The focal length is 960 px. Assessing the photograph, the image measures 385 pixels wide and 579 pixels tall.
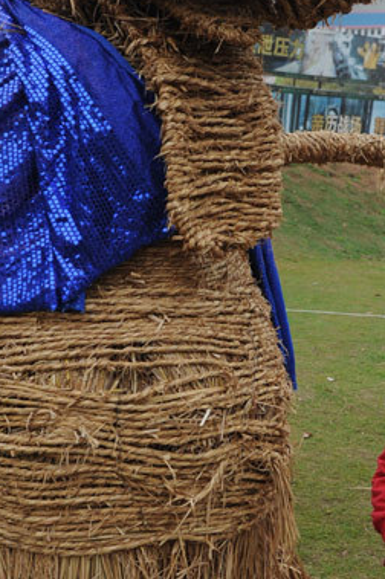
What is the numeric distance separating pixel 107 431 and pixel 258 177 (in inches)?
21.8

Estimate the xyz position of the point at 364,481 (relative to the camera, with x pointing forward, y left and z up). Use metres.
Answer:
(3.95, -0.71, -0.80)

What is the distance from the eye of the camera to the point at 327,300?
7852mm

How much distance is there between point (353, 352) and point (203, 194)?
4446 millimetres

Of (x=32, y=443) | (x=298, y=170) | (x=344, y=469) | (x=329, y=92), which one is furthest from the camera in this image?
(x=329, y=92)

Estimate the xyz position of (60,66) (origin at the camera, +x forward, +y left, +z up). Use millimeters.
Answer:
(1667, 230, 389)

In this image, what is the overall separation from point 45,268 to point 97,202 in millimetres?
147

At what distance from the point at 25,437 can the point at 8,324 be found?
0.20m

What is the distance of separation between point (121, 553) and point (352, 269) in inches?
327

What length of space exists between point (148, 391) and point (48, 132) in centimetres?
48

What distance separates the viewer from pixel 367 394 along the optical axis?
513 cm

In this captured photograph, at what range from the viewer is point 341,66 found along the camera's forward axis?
18.5 metres

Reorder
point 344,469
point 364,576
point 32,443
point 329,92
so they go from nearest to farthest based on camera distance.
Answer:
point 32,443 < point 364,576 < point 344,469 < point 329,92

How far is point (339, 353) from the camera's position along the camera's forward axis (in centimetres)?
595

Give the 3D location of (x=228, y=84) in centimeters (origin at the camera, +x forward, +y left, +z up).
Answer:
(180, -7, 38)

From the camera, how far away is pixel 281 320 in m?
2.18

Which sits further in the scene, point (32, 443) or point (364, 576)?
point (364, 576)

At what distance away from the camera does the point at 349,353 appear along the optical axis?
595cm

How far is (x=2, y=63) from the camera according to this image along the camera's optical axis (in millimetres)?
1691

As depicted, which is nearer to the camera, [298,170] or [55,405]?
[55,405]

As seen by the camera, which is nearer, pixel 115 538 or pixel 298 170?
pixel 115 538

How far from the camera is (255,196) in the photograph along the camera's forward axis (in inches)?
70.2

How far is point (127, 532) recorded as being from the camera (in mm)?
1641
